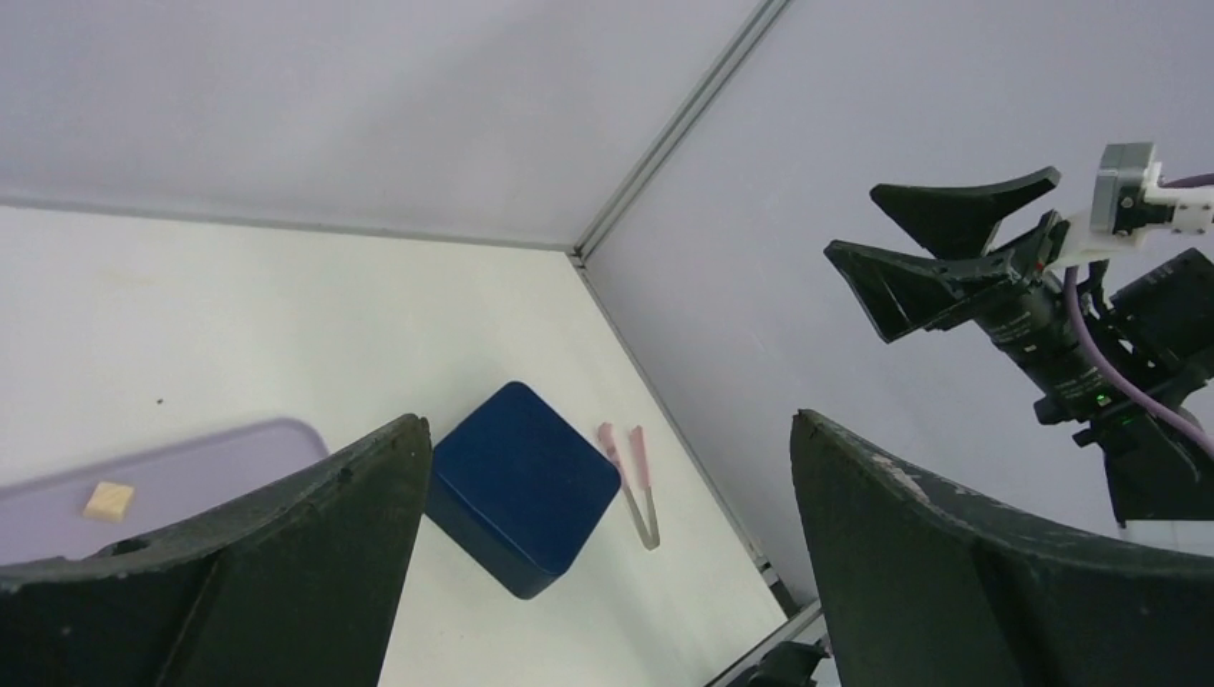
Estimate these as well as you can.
For a two-finger grasp, how wide is the blue lid?
1) 10.9 cm
2) 18.0 cm
3) 6.6 cm
2)

Which is nearer to us in this shot, the blue lid or the lilac tray?
1) the blue lid
2) the lilac tray
2)

